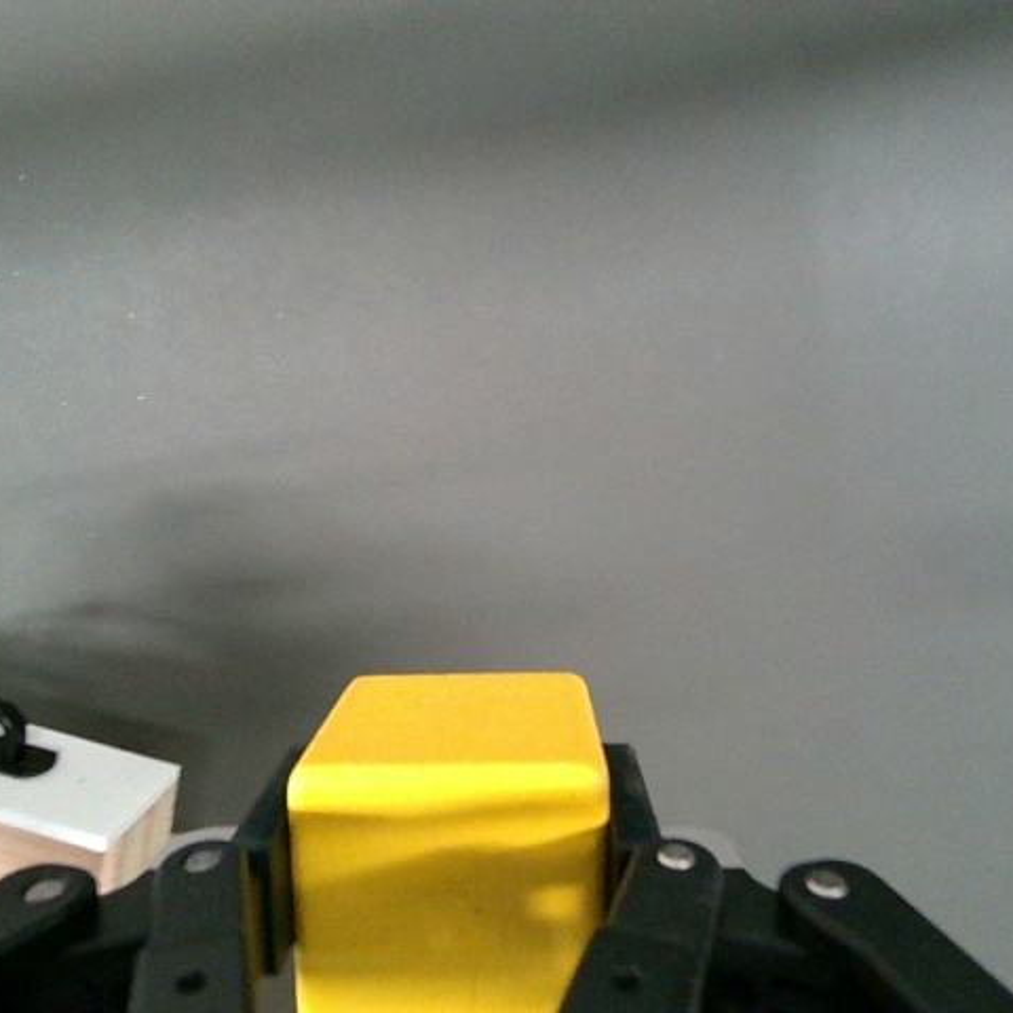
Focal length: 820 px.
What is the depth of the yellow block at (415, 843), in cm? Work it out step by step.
Real size ~ 4.9 cm
Edges: (292, 843), (604, 843)
Apparent size = 604 - 292 = 312 px
Distance from the camera = focal length * real size / apparent size = 820 * 4.9 / 312 = 12.9 cm
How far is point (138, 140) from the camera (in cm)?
52.7
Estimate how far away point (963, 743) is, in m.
0.559
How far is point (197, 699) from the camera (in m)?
0.625
